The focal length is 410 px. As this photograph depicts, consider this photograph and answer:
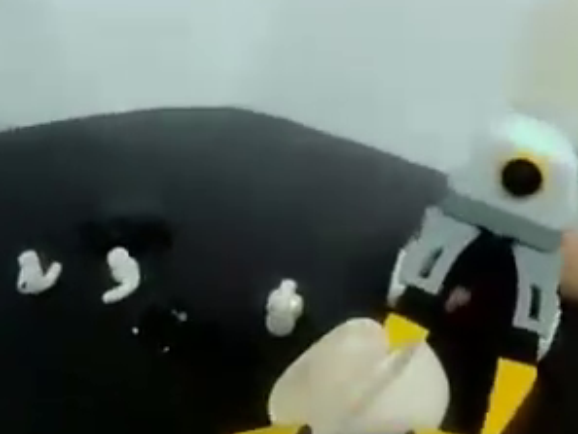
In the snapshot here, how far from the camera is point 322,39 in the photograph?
0.715 meters

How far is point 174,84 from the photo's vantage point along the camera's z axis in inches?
26.35

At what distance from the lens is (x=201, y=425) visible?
0.140 m

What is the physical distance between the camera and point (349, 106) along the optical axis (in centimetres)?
72.4

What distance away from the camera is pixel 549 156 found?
179 millimetres

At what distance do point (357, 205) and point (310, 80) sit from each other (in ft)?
1.377

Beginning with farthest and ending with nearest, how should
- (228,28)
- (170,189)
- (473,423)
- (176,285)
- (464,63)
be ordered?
(228,28) > (464,63) > (170,189) > (176,285) > (473,423)

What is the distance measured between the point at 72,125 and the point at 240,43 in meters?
0.381

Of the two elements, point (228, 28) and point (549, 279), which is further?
point (228, 28)

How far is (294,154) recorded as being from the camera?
54.9cm

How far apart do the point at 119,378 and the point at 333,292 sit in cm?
13.9

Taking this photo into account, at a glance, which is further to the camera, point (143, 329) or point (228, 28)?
point (228, 28)

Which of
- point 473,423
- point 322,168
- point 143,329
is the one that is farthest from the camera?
point 322,168

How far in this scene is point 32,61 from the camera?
1.436 feet

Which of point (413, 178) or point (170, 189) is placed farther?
point (413, 178)

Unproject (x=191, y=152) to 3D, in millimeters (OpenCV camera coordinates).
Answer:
(-113, -73, 462)

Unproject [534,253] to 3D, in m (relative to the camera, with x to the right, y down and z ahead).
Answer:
(0.142, 0.021, 0.209)

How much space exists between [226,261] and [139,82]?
18.60 inches

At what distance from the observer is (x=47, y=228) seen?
249 millimetres

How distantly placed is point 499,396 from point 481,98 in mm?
575

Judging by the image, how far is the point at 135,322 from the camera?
18.7cm

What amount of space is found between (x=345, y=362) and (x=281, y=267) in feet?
0.465

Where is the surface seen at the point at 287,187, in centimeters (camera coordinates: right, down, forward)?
(-0.2, -2.9, 41.2)
